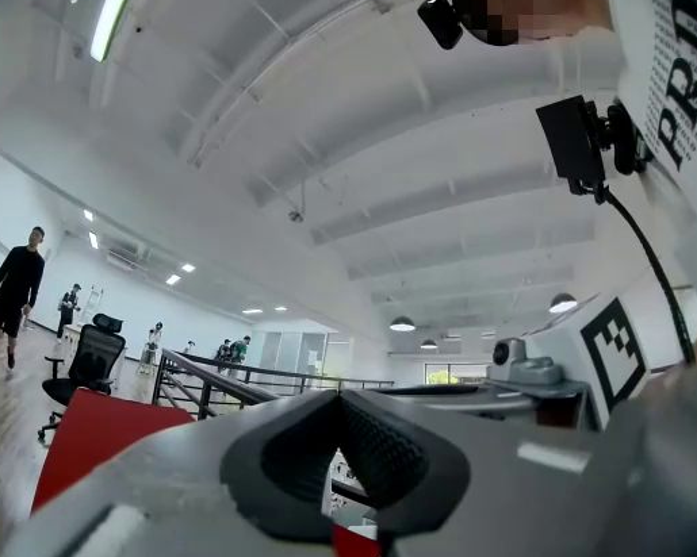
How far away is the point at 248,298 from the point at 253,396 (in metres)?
4.860

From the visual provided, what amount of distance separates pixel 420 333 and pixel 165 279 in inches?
293.07

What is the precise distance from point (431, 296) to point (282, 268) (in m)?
3.656

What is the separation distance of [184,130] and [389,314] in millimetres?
6212

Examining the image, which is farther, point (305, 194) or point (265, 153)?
point (305, 194)

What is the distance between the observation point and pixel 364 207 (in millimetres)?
3161

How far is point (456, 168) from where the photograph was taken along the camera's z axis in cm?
235.7

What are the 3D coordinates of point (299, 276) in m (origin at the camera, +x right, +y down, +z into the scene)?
(-0.883, -0.038, 3.634)

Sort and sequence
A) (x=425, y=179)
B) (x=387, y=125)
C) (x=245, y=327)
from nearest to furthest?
(x=387, y=125)
(x=425, y=179)
(x=245, y=327)

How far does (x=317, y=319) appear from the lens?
419.9 centimetres

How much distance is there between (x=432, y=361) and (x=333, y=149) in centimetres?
583.2

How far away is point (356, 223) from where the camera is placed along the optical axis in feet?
11.350

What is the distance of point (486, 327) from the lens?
488.8cm

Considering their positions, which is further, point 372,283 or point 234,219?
point 372,283

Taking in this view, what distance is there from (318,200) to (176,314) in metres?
4.822

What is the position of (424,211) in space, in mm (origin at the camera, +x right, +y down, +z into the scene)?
(1139, -1003, 2930)

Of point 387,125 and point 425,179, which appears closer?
point 387,125

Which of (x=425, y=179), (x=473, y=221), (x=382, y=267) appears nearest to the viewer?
(x=425, y=179)

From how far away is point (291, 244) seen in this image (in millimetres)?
3538

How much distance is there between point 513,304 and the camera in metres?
4.549

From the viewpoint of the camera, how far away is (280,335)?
5.220m

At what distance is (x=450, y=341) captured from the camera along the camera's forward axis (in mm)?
5589

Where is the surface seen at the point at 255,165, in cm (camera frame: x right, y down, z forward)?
(-122.5, -153.9, 239.0)
